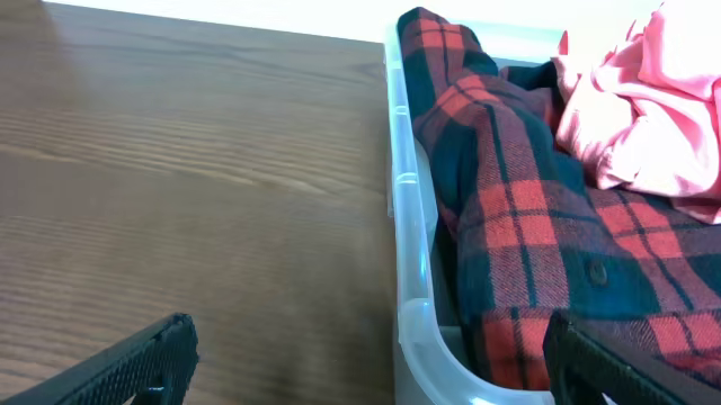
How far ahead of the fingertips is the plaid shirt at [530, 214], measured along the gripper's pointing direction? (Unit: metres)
0.060 m.
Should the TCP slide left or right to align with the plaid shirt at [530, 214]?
Right.
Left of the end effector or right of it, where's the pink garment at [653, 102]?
Right.
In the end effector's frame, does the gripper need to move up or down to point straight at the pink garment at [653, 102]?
Up.
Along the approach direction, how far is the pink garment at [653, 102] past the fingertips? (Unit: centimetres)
10.8 cm.
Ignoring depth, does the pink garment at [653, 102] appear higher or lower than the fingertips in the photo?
Higher.
